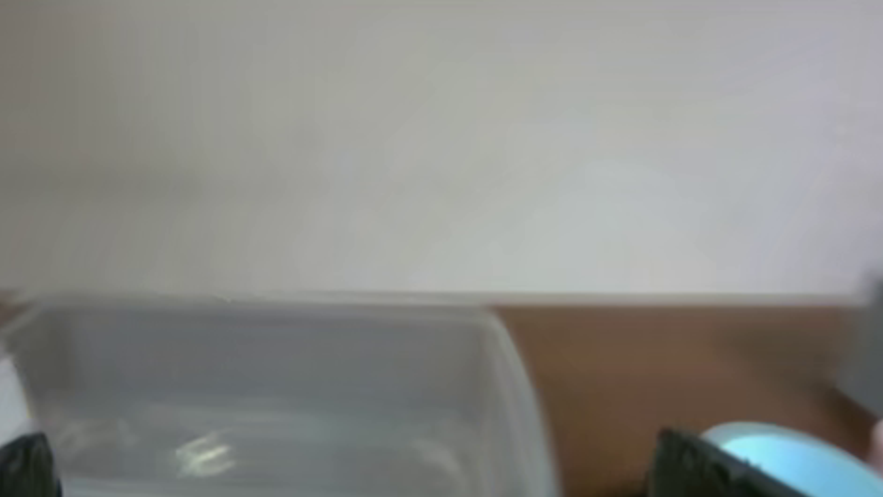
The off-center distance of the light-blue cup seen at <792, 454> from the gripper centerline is 21.3 cm right.
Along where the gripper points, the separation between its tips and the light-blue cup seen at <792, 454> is 15.0 cm.
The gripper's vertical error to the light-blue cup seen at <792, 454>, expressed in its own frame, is 14.8 cm down.
